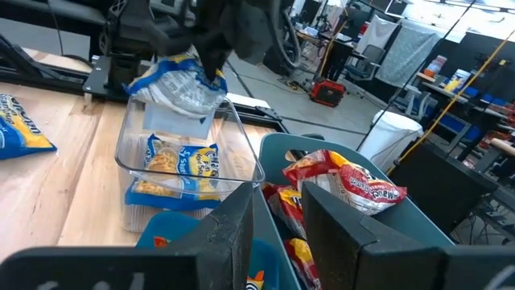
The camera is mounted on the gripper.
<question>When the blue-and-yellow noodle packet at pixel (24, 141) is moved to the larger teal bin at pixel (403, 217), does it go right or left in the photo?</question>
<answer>Right</answer>
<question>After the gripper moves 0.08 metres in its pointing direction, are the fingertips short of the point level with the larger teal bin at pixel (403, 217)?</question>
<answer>Yep</answer>
